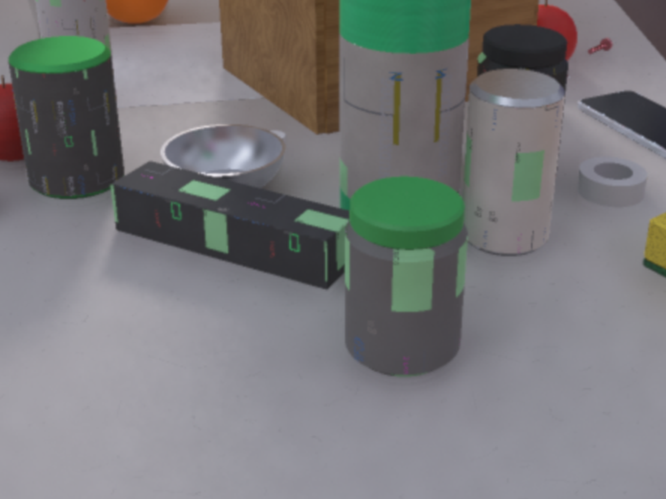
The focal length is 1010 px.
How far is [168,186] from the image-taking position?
0.737 meters

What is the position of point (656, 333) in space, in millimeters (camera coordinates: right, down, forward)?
(208, 54, 640)

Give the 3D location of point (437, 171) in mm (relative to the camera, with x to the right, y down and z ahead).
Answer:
(72, -54, 693)

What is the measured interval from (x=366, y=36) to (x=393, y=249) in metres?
0.162

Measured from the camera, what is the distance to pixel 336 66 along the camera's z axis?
885 mm

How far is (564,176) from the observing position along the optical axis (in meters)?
0.839

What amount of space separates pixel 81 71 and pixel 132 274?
163 millimetres

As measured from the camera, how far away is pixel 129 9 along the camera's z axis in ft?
3.761

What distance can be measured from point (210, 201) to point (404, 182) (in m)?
0.174

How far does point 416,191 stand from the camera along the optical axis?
588 mm

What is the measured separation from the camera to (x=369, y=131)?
678 mm

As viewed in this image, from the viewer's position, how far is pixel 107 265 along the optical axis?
71.8 cm

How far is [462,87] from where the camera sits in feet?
2.233

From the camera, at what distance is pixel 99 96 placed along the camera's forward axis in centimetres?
77.4

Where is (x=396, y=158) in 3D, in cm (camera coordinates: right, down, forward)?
(4.3, -6.2, 68.1)
